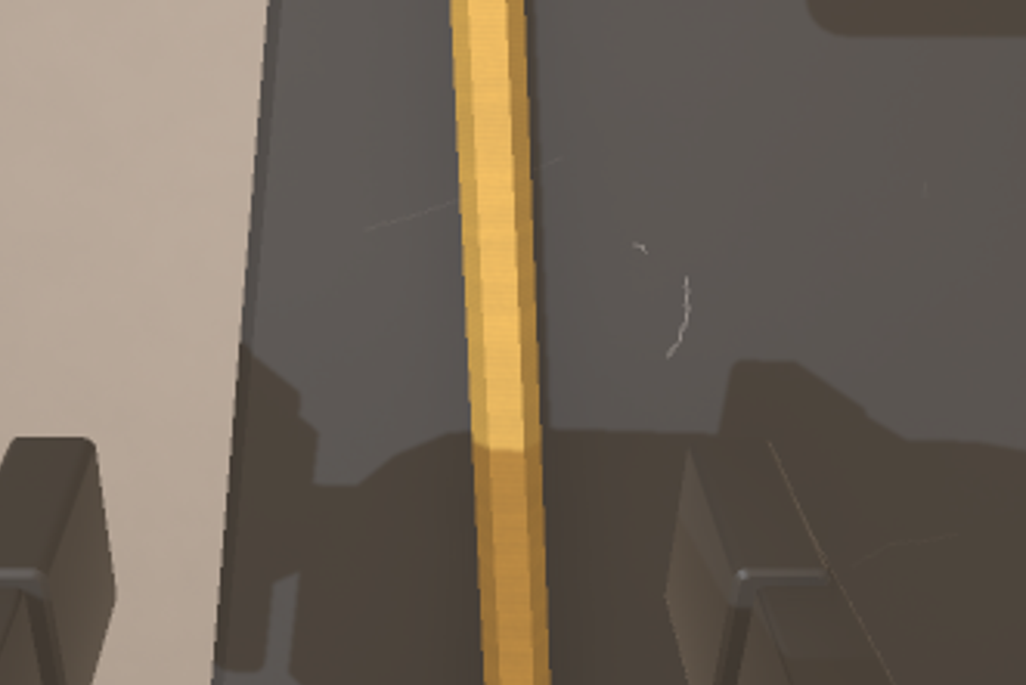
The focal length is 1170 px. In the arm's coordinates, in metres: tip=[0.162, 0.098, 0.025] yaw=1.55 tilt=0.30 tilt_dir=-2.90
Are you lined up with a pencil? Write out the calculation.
Pencil: at (500, 277)
Going straight down, the gripper lands at: (410, 431)
Offset right in the picture: about 0.011 m
Offset up in the picture: about 0.021 m
Picture right, in the arm's axes = (cos(yaw), sin(yaw)) = (cos(1.55), sin(1.55)) = (0.021, 1.000)
Picture up, in the arm's axes = (-sin(yaw), cos(yaw)) = (-1.000, 0.021)
Move = offset right * picture right + offset up * picture up = 0.011 * (0.021, 1.000) + 0.021 * (-1.000, 0.021) = (-0.021, 0.011) m
Goal = tip + move = (0.162, 0.098) + (-0.021, 0.011) = (0.141, 0.109) m
Length of the move = sqrt((-0.021)^2 + 0.011^2) = 0.024 m
Lined up (within 0.02 m)? 0.024 >= 0.02, so no
